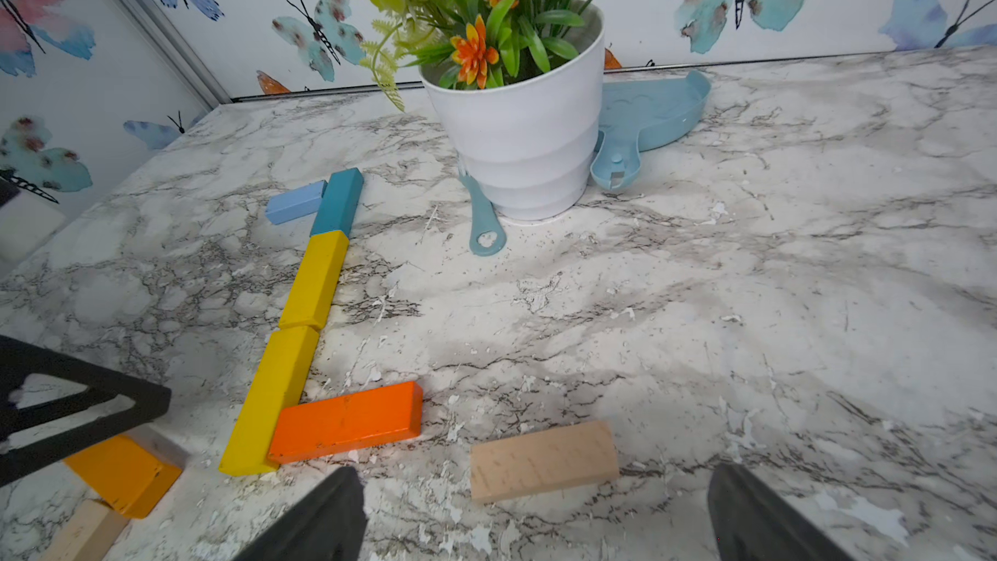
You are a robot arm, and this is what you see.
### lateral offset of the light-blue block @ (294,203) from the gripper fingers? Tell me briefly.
9.4 inches left, roughly.

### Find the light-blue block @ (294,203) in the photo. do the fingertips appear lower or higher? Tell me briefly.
In the photo, the fingertips appear lower than the light-blue block @ (294,203).

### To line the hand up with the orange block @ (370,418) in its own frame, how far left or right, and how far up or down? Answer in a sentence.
You'd move 3.8 inches left and 3.1 inches down.

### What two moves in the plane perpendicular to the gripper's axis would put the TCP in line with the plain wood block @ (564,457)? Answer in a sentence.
It's 0.7 inches right and 2.8 inches down.

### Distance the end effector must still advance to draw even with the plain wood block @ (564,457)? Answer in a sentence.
It's 2.7 inches.

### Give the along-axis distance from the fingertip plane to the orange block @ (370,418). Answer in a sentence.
It's 3.9 inches.

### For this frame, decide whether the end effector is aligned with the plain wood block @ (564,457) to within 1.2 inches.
no

